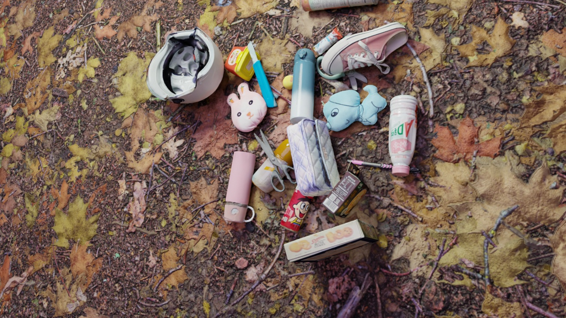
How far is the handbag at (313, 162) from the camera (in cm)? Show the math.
Edge pixels: (306, 118), (320, 196)
Real size across the line of sight ≈ 20.1 cm
Size in the image = √((320 - 306)² + (196 - 118)²) = 79 px
Focal length ≈ 410 px
Distance from the camera = focal length · real size / size in the image = 410 · 20.1 / 79 = 104.3 cm
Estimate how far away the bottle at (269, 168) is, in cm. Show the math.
Edge pixels: (266, 137), (266, 193)
Real size across the line of sight ≈ 15.3 cm
Size in the image = 193 - 137 = 56 px
Distance from the camera = focal length · real size / size in the image = 410 · 15.3 / 56 = 112.0 cm
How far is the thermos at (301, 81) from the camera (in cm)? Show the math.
Edge pixels: (304, 48), (301, 120)
Real size across the line of sight ≈ 20.0 cm
Size in the image = √((304 - 301)² + (120 - 48)²) = 72 px
Distance from the camera = focal length · real size / size in the image = 410 · 20.0 / 72 = 113.9 cm
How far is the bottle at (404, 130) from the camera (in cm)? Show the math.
Edge pixels: (403, 94), (401, 176)
Real size across the line of sight ≈ 20.2 cm
Size in the image = √((403 - 401)² + (176 - 94)²) = 82 px
Distance from the camera = focal length · real size / size in the image = 410 · 20.2 / 82 = 101.0 cm
